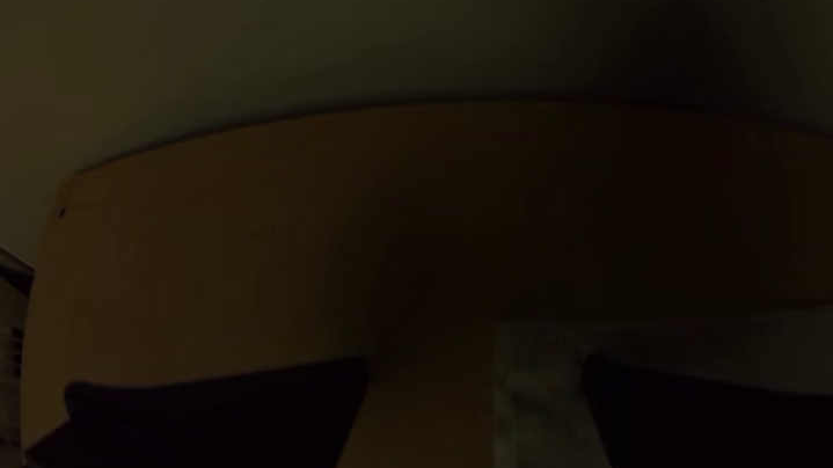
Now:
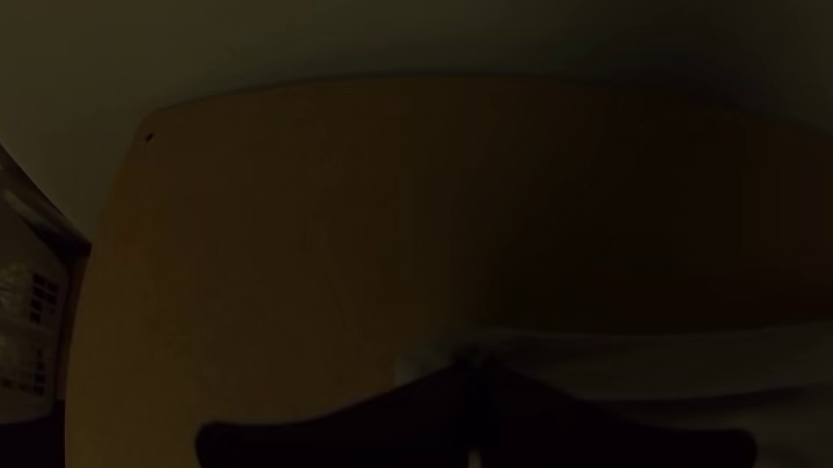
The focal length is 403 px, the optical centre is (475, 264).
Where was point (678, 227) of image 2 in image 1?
[729, 328]
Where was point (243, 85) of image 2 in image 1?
[151, 135]
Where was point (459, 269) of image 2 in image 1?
[403, 432]
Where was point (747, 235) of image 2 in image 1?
[814, 319]
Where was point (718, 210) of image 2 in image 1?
[781, 287]
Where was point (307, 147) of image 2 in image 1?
[202, 233]
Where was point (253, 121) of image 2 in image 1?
[150, 192]
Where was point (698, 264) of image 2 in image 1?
[752, 381]
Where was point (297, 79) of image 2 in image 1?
[205, 122]
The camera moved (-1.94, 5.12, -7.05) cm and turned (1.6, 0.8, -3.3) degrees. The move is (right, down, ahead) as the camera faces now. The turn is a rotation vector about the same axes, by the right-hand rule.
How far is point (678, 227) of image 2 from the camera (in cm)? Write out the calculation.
Same point in image 1: (729, 328)
Lens distortion: too large to triangulate
Estimated depth ≈ 19.4 cm
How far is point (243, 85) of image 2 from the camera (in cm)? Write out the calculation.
Same point in image 1: (151, 135)
Lens distortion: too large to triangulate
Estimated depth ≈ 24.3 cm
